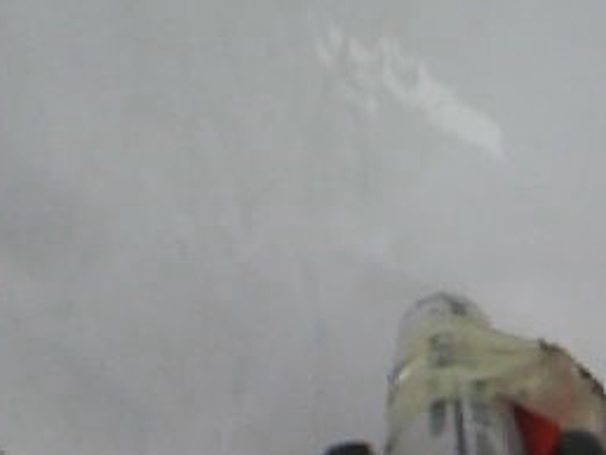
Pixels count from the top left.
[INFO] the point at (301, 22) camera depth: 23 centimetres
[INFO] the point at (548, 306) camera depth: 20 centimetres
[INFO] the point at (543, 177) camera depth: 20 centimetres
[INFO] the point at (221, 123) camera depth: 24 centimetres
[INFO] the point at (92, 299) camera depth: 26 centimetres
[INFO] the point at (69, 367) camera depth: 27 centimetres
